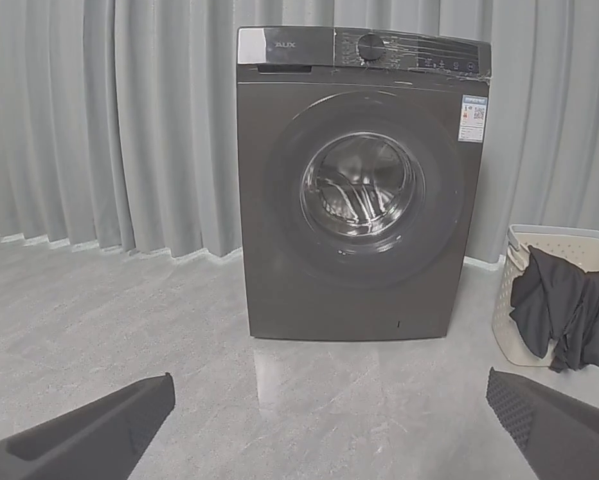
### Give me the depth of the washing machine at (356, 194).
A: 2141 millimetres B: 864 millimetres C: 1360 millimetres
B: 864 millimetres

### Camera-to-point (353, 83) range?
A: 678 millimetres B: 156 millimetres C: 325 millimetres
A: 678 millimetres

### Point (454, 4) from the washing machine at (356, 194), distance?
A: 881 millimetres B: 1301 millimetres
A: 881 millimetres

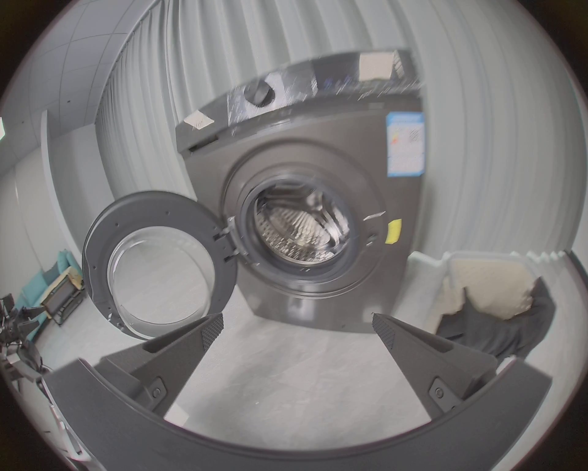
### Give me the depth of point (216, 245).
A: 105 millimetres B: 210 millimetres C: 423 millimetres
C: 423 millimetres

### Camera-to-point (153, 221) range?
A: 303 millimetres B: 161 millimetres
A: 303 millimetres

### Point (214, 215) from point (153, 221), distance?
A: 428 millimetres B: 163 millimetres C: 264 millimetres D: 101 millimetres
B: 163 millimetres

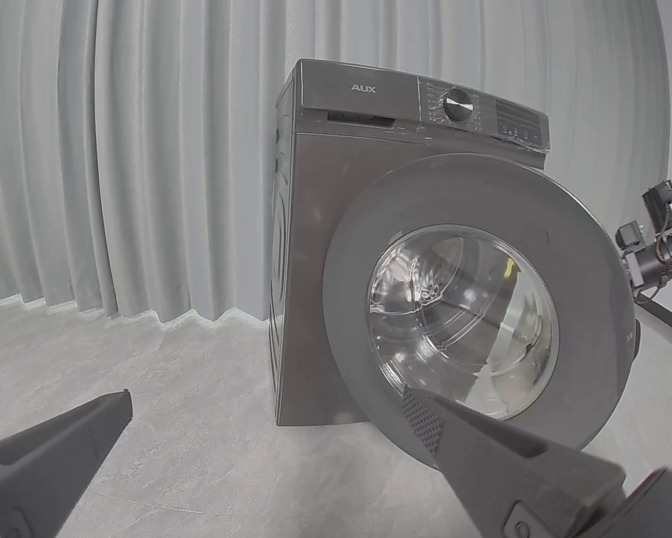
### Give me the depth of point (313, 348).
A: 1266 millimetres B: 2579 millimetres C: 5255 millimetres D: 622 millimetres
D: 622 millimetres

### Camera-to-point (43, 106) range?
A: 1197 millimetres B: 606 millimetres C: 4668 millimetres D: 2364 millimetres
B: 606 millimetres

### Point (283, 428) from point (199, 165), distance?
A: 202 millimetres B: 329 millimetres C: 869 millimetres D: 535 millimetres
C: 869 millimetres

